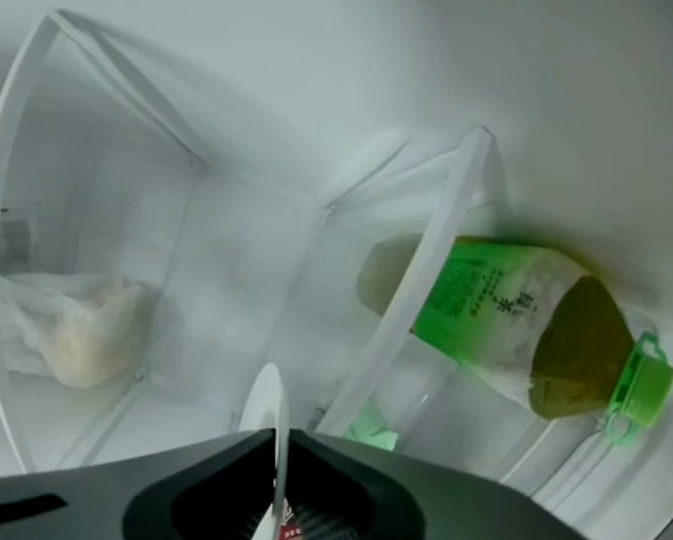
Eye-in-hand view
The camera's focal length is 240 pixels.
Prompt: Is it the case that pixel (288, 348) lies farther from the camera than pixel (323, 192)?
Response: yes

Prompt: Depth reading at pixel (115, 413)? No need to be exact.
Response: around 214 mm

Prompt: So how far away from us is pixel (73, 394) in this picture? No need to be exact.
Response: around 191 mm

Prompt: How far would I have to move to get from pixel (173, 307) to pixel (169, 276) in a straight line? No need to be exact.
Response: around 53 mm

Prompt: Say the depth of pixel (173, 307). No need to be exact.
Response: around 322 mm

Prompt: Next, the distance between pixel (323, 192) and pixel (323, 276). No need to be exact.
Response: around 133 mm

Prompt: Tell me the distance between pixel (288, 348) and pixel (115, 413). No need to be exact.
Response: around 300 mm

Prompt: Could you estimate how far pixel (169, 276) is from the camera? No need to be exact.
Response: around 315 mm

